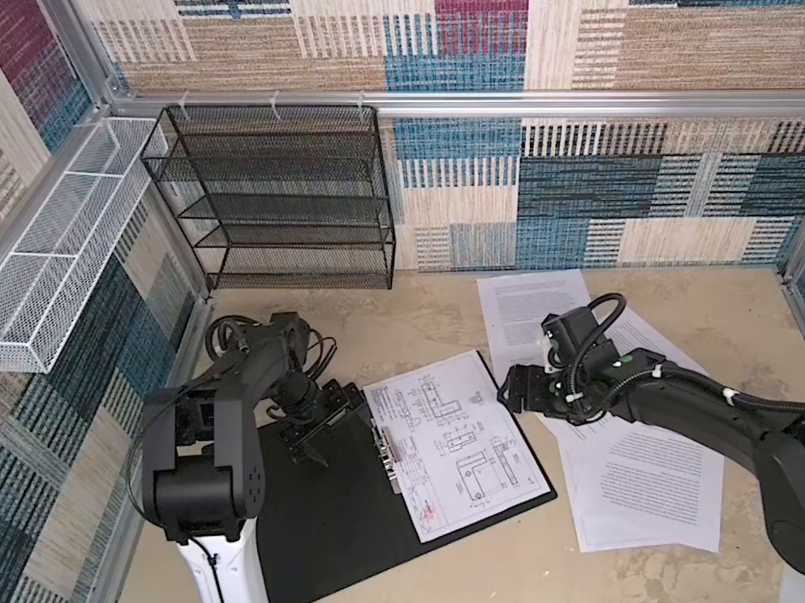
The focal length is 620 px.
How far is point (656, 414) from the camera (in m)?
0.66
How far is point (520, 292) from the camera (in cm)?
120.7
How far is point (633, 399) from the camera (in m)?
0.67
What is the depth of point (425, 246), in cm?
121.9
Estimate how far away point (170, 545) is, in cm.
90.0
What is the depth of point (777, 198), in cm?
115.0
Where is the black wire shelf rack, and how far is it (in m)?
(267, 198), 1.131 m
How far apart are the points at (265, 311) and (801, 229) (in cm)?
105.2
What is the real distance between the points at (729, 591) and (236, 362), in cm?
71.0
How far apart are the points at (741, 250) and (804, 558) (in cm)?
85.3
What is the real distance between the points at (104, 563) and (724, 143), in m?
1.21
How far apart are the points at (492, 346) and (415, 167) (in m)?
0.35
